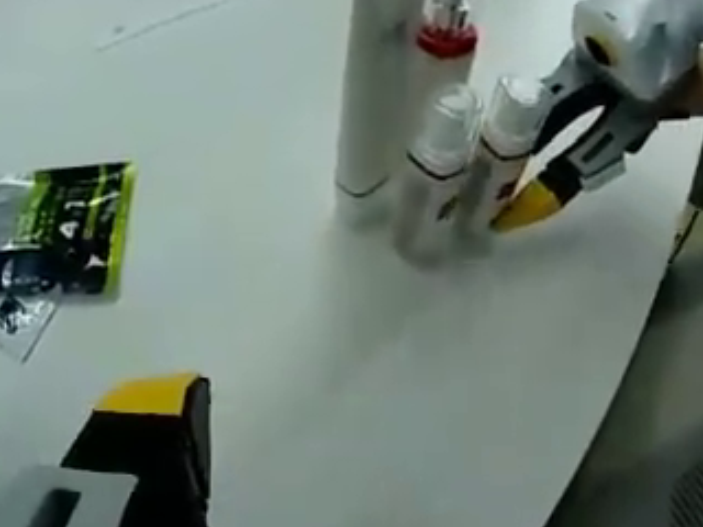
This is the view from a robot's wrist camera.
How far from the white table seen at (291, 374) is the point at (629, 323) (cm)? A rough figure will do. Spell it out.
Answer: twenty-three centimetres
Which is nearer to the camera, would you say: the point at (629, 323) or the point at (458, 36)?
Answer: the point at (458, 36)
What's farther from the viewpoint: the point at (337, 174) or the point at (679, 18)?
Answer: the point at (337, 174)
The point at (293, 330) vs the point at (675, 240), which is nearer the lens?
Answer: the point at (293, 330)
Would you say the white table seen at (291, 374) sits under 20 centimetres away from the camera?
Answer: no
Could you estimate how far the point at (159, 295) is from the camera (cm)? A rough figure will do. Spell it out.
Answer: twenty-eight centimetres
